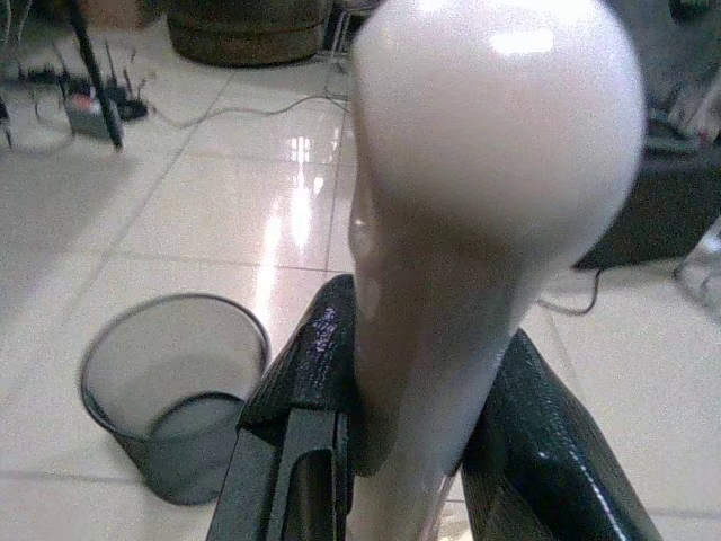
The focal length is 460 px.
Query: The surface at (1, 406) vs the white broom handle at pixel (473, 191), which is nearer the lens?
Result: the white broom handle at pixel (473, 191)
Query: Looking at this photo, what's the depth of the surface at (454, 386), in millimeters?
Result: 57 millimeters
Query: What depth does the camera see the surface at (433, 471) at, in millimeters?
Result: 72 millimeters
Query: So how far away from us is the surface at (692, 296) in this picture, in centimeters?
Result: 109.9 centimeters
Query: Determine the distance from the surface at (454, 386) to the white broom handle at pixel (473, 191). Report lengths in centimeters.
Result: 2.4 centimeters
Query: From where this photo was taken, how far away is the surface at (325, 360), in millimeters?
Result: 62 millimeters
